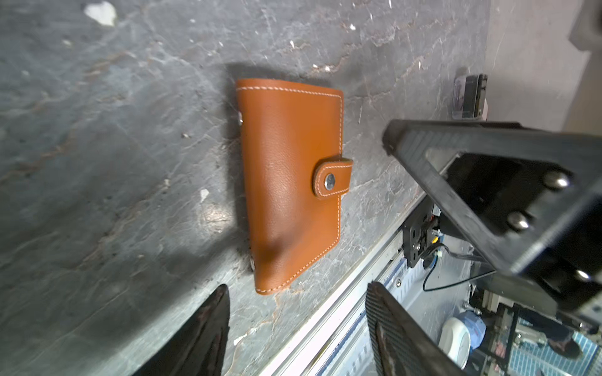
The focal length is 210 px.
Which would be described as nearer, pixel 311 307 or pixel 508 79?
pixel 311 307

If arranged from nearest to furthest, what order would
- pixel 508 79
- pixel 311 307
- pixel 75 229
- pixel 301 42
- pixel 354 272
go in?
pixel 75 229 → pixel 301 42 → pixel 311 307 → pixel 354 272 → pixel 508 79

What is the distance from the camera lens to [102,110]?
77 millimetres

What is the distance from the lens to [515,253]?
9.9 cm

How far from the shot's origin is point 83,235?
0.08 meters

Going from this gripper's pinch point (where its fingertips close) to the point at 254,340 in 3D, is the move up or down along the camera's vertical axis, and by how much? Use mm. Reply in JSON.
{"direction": "down", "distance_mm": 50}

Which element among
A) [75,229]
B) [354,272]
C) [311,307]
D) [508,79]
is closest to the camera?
[75,229]

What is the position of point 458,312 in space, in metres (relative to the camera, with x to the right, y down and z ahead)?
(0.441, 0.352, 0.586)

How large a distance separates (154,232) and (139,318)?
37mm

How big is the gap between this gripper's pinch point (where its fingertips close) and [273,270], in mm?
25

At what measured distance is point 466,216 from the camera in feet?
0.35

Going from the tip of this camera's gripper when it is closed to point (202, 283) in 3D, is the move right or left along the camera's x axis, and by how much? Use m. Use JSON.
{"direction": "left", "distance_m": 0.051}

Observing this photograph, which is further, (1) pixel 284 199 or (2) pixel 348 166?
(2) pixel 348 166

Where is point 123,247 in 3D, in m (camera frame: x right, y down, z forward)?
(-0.073, 0.027, 0.087)

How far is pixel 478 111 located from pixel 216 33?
378mm

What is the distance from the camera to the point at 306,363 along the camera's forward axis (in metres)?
0.18

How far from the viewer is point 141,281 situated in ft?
0.30

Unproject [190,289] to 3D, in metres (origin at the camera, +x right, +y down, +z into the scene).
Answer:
(-0.056, 0.053, 0.107)

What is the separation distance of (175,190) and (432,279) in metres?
0.45

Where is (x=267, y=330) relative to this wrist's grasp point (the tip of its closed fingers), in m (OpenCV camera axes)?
(-0.022, 0.048, 0.052)

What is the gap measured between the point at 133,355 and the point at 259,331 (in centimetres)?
7.0

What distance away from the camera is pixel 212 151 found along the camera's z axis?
10.4cm

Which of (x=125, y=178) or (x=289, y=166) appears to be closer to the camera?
(x=125, y=178)

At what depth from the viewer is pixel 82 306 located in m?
0.08

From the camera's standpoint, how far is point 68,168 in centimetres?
7.4

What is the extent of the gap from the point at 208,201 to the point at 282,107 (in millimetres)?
57

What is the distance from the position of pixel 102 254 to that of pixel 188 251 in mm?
31
